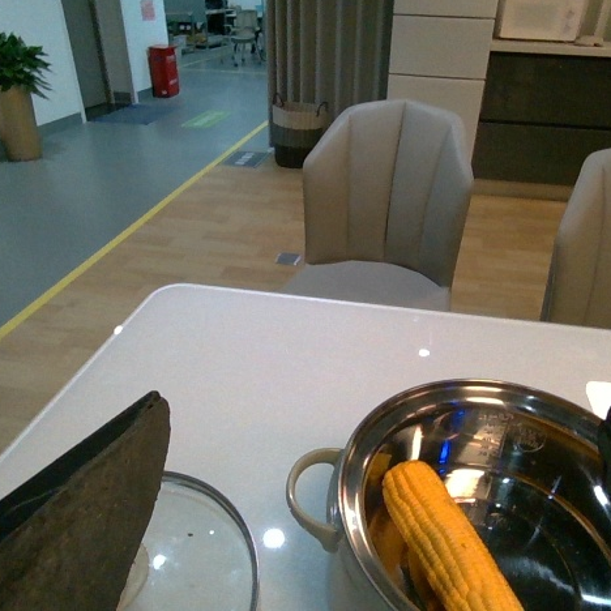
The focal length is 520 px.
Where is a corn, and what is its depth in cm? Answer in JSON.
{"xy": [468, 581], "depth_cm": 33.3}
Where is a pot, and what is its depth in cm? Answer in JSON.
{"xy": [513, 453], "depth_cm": 43.6}
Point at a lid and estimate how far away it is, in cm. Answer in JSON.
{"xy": [197, 564], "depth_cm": 44.3}
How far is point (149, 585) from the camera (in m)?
0.43
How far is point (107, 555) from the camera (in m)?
0.08
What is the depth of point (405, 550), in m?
0.40
